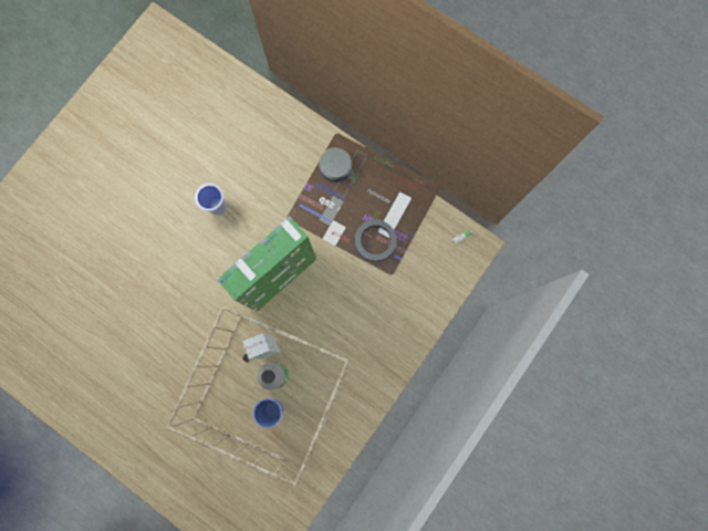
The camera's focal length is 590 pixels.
- the box near <269, 266> camera depth: 1.22 metres
- depth offset pixel <371, 43> relative to the bottle near <272, 375>: 0.46 metres
- true distance the cup near <268, 413> to pixel <48, 264>: 0.68 metres
- distance between pixel <34, 375> and the bottle near <272, 375>: 0.62 metres
- the box near <269, 266> to pixel <284, 377> straight line: 0.30 metres
- measured distance pixel <371, 43> to pixel <176, 122>: 0.63 metres
